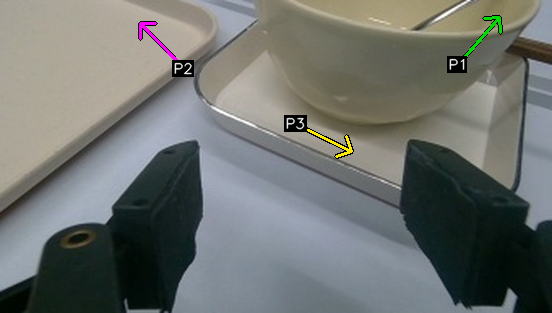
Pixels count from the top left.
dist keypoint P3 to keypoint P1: 86 mm
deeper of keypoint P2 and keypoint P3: Keypoint P2
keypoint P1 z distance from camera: 151 mm
